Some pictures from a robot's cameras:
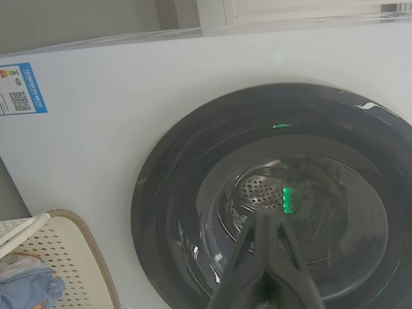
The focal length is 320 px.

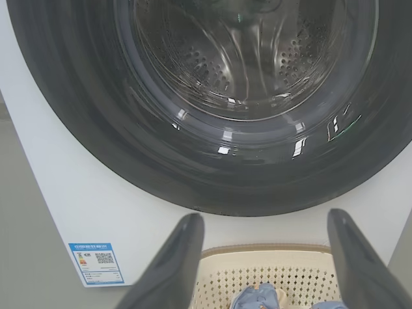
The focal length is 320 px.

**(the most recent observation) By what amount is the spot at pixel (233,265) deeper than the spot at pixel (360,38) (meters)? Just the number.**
0.152

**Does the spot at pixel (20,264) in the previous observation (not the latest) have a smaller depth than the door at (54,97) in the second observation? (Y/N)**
N

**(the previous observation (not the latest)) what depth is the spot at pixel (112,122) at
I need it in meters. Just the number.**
0.490

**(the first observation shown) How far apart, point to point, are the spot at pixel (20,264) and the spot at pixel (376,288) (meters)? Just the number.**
0.554

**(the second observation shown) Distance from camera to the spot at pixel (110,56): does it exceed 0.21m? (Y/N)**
Y

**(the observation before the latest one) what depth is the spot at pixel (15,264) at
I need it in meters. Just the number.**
0.511

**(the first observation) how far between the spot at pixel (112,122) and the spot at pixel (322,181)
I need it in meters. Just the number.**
0.324

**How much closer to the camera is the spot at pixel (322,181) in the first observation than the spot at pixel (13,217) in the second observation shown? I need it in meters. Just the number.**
0.383

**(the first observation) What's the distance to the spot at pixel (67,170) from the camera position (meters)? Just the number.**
0.541

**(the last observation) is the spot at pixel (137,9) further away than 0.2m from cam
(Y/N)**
Y

